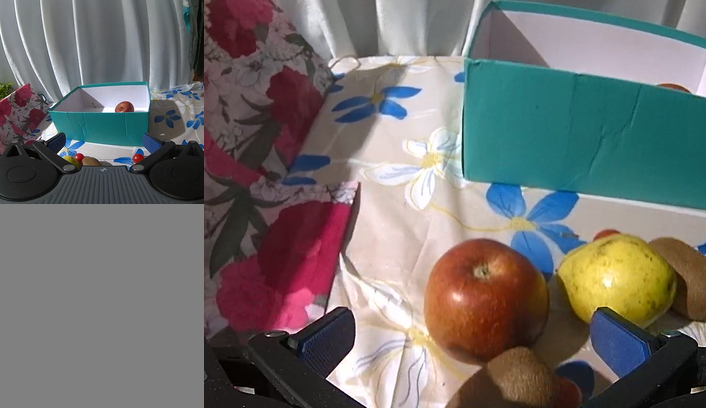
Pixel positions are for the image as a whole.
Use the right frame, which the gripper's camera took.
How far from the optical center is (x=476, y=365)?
0.194 m

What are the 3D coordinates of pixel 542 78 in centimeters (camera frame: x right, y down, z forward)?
(6.0, -8.7, 25.3)

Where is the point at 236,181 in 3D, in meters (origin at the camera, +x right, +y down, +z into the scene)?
(-0.189, -0.021, 0.295)

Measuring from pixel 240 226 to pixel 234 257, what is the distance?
0.097ft

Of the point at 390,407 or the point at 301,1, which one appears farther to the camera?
the point at 301,1

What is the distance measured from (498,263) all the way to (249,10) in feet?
1.180

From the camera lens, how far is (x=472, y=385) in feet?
0.538

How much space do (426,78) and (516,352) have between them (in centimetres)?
39.0

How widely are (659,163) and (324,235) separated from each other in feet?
0.882

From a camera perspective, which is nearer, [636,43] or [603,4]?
[636,43]

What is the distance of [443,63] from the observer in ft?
1.697

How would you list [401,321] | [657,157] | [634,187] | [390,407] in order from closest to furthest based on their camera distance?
[390,407]
[401,321]
[657,157]
[634,187]

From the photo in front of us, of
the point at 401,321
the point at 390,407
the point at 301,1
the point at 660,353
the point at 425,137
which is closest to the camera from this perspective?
the point at 660,353

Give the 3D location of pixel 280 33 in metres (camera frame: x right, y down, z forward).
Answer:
(-0.199, -0.194, 0.375)

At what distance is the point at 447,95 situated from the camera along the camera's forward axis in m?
0.441

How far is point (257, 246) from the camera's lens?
0.904 ft

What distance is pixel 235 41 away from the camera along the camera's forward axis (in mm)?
311

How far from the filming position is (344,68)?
51.1cm

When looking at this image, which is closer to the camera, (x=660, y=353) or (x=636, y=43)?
(x=660, y=353)

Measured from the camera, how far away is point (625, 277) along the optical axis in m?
0.190

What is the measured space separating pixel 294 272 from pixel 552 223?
0.646 feet

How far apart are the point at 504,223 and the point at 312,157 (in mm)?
200

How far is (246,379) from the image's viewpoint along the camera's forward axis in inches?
3.23
